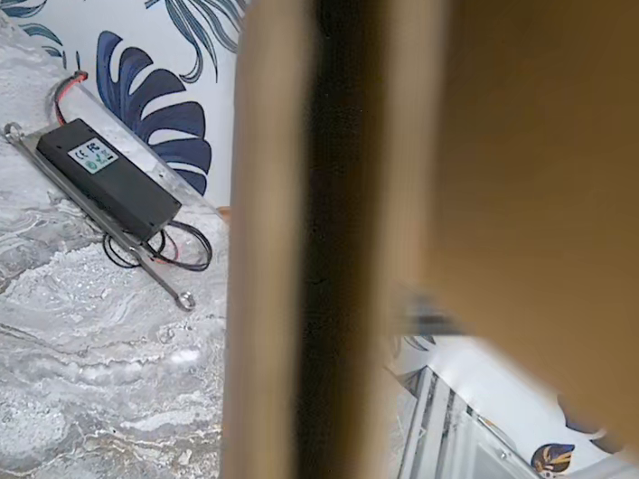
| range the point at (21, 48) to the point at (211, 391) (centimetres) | 44.1 |
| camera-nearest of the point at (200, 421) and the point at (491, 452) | point at (200, 421) |
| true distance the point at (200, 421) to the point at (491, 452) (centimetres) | 41.4 |
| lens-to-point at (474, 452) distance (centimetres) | 73.1 |
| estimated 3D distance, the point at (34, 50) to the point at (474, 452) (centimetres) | 68.5 |
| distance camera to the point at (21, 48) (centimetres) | 68.9 |
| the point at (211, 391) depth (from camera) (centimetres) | 53.5 |
